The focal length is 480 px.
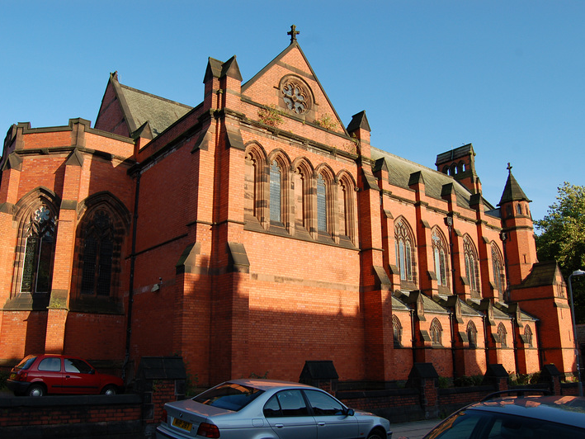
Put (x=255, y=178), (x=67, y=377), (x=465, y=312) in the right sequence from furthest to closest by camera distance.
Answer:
1. (x=465, y=312)
2. (x=255, y=178)
3. (x=67, y=377)

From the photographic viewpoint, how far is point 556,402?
4.50 metres

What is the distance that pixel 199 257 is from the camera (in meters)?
15.3

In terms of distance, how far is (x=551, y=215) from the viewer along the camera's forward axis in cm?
4346

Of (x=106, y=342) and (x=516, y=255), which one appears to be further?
(x=516, y=255)

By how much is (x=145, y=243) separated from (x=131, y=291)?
2061 millimetres

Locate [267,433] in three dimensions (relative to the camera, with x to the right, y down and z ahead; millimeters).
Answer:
(-352, 3027, 6809)

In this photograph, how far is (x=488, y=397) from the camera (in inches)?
239

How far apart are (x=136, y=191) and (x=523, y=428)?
19163 millimetres

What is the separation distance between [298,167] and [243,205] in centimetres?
346

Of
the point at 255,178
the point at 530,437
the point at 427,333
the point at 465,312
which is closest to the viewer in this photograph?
the point at 530,437

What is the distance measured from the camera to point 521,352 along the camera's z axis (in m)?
30.6

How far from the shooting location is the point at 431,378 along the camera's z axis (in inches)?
574

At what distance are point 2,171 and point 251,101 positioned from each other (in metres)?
10.7

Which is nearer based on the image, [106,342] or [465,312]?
[106,342]

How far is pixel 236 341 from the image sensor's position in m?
14.5

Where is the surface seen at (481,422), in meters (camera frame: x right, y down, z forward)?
(1.70, 1.83, 4.39)

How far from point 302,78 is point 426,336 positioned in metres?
13.6

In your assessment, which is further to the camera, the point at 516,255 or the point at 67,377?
the point at 516,255

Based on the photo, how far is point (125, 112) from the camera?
2348cm

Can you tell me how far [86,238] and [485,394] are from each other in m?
16.1

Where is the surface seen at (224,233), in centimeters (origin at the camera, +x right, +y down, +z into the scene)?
(-219, 44, 1556)

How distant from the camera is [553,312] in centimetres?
3260
